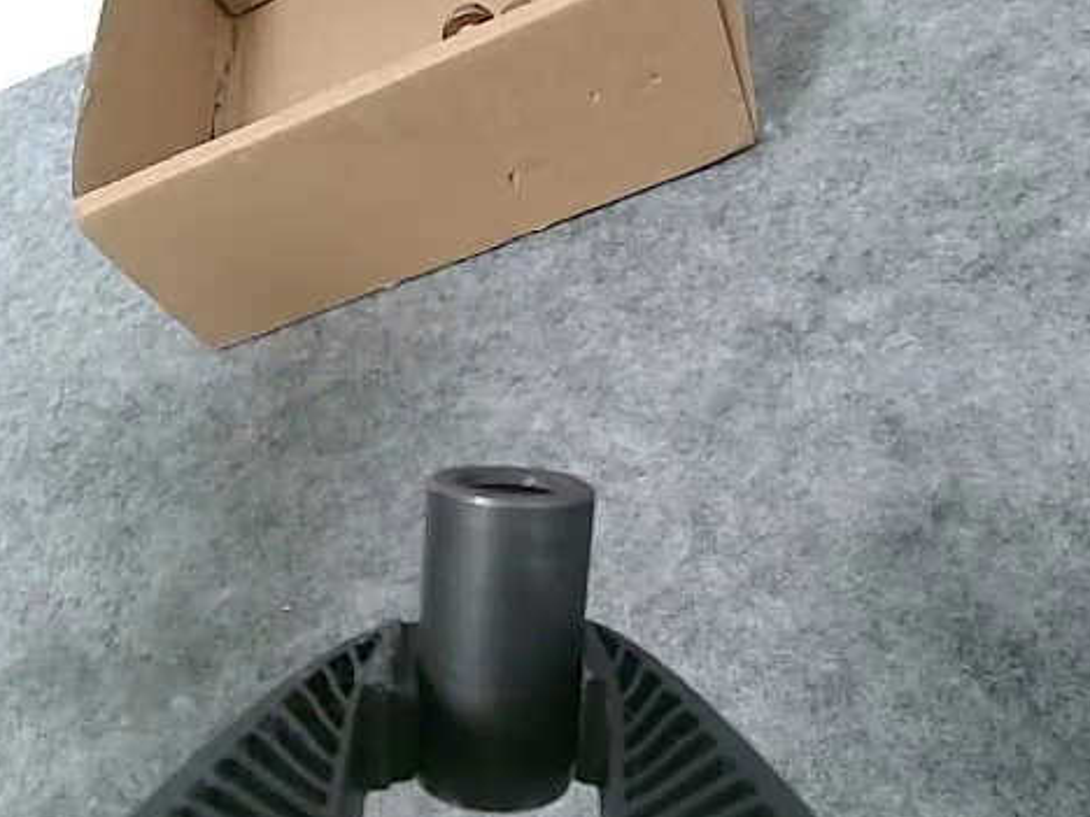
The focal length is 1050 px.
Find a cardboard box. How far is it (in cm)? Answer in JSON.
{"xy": [289, 147], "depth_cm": 27.9}
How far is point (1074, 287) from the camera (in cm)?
24.7
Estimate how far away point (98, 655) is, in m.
0.301
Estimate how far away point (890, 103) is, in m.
0.293
